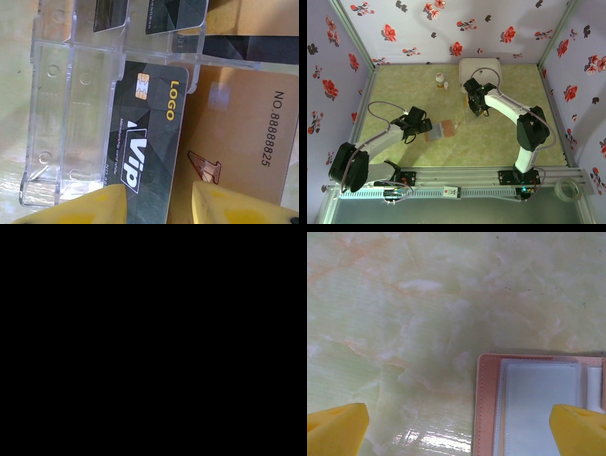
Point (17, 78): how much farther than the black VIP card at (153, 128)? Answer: 6.5 cm.
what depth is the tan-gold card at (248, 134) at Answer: 8.5 cm.
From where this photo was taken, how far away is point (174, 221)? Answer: 11.1 cm.
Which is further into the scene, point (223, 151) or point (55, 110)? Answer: Point (55, 110).
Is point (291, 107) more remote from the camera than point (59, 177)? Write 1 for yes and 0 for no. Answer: 0
